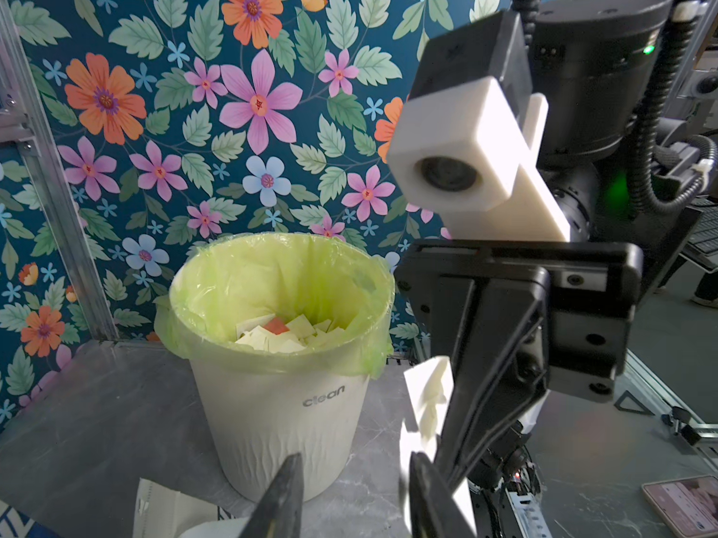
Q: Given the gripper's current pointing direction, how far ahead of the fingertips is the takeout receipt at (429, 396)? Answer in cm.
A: 2.6 cm.
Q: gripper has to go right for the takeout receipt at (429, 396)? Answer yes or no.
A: Yes.
